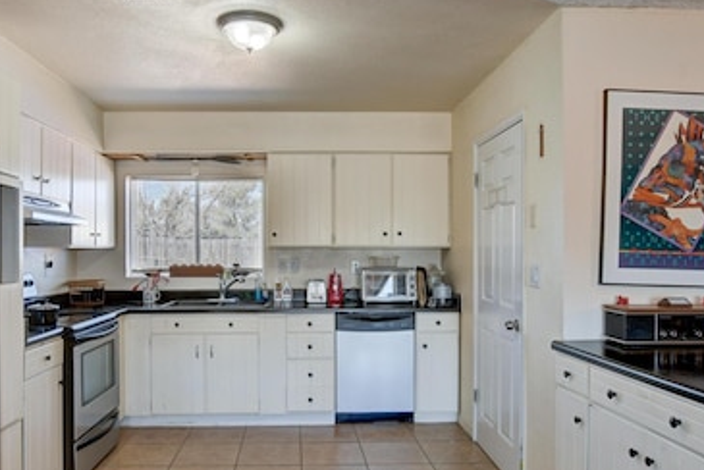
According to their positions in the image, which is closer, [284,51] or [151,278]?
[284,51]

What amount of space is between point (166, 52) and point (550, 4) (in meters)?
1.99

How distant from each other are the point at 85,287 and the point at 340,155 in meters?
2.29

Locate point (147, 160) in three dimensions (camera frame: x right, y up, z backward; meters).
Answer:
(-1.78, 0.64, -4.53)

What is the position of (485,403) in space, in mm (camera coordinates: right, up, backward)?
(848, -1098, -3600)

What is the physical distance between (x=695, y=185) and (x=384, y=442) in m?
2.42

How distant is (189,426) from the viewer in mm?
3973

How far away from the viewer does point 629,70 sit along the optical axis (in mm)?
2553

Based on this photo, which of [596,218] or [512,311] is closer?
[596,218]

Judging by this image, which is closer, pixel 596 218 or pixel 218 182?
pixel 596 218

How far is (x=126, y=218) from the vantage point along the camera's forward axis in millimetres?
4506

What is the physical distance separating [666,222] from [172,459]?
3.06 m

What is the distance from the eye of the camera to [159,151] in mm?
4288

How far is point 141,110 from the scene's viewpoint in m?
4.23

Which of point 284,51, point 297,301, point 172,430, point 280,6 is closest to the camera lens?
point 280,6

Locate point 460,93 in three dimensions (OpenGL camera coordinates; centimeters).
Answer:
(76, 103, -399)

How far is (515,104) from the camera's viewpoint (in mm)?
3097

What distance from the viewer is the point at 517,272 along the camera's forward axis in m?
3.04

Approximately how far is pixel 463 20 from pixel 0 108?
7.13 ft

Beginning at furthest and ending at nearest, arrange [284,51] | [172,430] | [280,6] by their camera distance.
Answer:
[172,430], [284,51], [280,6]

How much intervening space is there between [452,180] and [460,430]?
193 cm

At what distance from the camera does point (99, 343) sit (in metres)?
3.28

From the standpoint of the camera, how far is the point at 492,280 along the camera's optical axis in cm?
348
